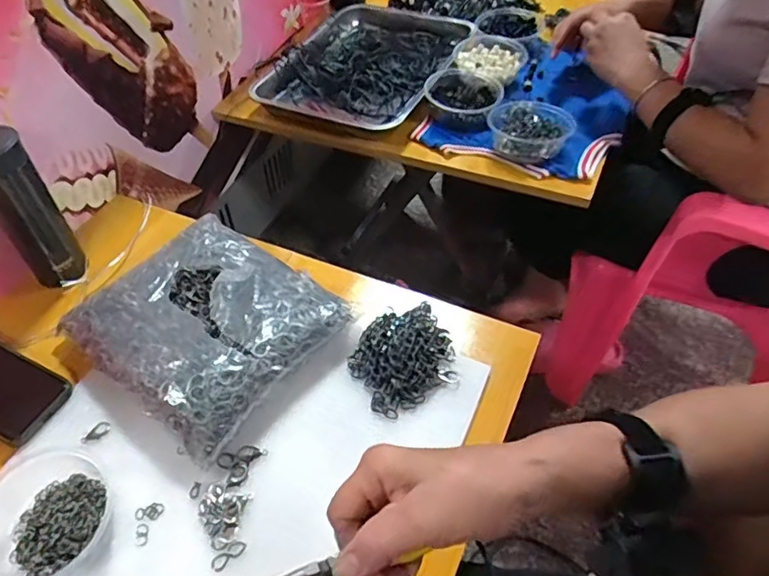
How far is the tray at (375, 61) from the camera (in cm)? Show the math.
Endpoints: (249, 94), (474, 27)
Physical size ≈ 40.6 cm
Apparent size = √((474 - 249)² + (94 - 27)²) = 235 px
Focal length ≈ 560 px
Depth = focal length × physical size / apparent size = 560 × 40.6 / 235 = 96.7 cm
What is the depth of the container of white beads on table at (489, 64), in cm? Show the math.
Endpoints: (460, 45), (521, 68)
Physical size ≈ 10.1 cm
Apparent size = √((521 - 460)² + (68 - 45)²) = 65 px
Depth = focal length × physical size / apparent size = 560 × 10.1 / 65 = 87.0 cm
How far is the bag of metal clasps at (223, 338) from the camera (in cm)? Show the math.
Endpoints: (339, 297), (188, 454)
Physical size ≈ 23.5 cm
Apparent size = √((339 - 188)² + (454 - 297)²) = 218 px
Depth = focal length × physical size / apparent size = 560 × 23.5 / 218 = 60.4 cm
